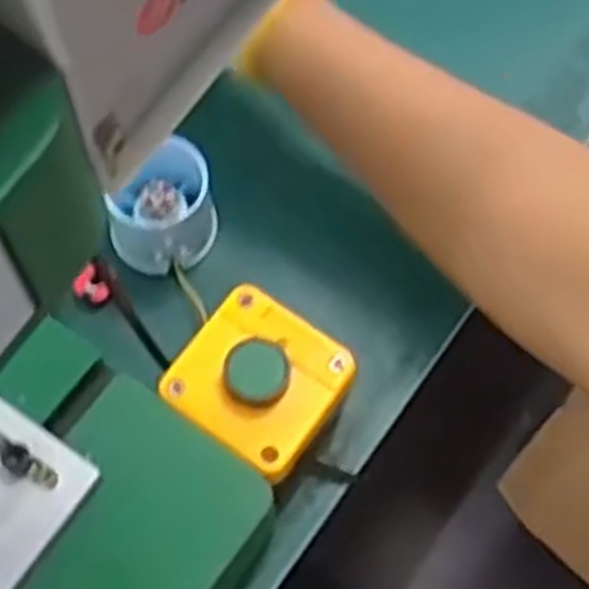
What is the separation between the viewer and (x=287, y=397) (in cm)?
43.7

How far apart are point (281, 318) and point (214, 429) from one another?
5.9 centimetres

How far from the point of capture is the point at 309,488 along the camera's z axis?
47.8cm

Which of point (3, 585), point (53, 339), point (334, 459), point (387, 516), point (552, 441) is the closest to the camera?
point (3, 585)

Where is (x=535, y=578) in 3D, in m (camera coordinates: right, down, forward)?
(0.259, 0.305, 1.085)

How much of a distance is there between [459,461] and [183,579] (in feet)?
2.61

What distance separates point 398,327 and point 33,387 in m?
0.19

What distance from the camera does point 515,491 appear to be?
923 millimetres

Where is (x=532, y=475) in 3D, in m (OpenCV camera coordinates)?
(0.213, 0.162, 0.904)

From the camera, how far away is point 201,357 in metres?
0.45

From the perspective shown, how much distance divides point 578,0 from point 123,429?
1.265 feet

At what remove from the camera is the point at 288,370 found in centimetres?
44.1

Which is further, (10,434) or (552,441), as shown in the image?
(552,441)

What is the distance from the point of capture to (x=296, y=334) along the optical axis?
448 mm

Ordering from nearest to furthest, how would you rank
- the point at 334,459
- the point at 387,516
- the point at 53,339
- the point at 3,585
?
the point at 3,585 → the point at 53,339 → the point at 334,459 → the point at 387,516

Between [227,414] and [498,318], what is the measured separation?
0.438 feet

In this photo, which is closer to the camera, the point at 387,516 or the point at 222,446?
the point at 222,446

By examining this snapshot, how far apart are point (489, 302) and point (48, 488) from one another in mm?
212

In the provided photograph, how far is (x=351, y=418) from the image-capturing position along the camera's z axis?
1.658 feet

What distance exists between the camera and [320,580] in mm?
708

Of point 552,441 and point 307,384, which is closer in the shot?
point 307,384

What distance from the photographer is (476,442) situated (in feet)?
3.76

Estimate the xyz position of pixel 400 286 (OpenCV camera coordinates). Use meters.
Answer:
(0.056, -0.004, 0.537)
